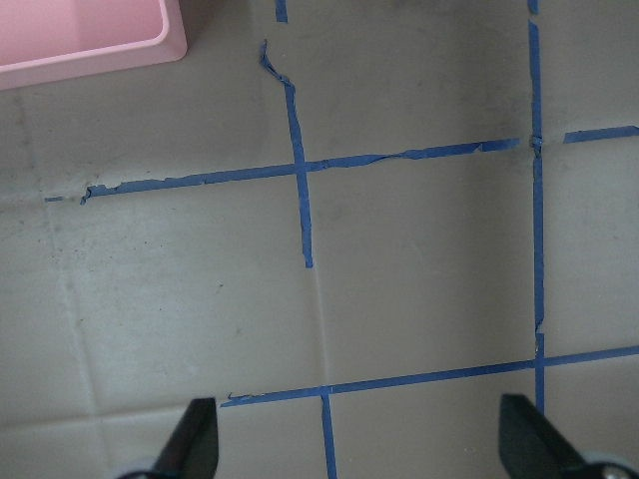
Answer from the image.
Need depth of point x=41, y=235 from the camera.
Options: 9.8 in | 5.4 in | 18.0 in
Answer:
18.0 in
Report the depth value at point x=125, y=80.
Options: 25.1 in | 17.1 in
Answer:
17.1 in
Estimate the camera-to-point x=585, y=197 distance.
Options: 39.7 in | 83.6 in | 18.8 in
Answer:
18.8 in
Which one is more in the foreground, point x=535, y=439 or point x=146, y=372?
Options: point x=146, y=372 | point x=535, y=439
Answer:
point x=535, y=439
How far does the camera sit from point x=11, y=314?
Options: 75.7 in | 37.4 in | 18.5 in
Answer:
18.5 in
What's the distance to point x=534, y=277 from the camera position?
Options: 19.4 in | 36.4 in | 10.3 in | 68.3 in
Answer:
19.4 in
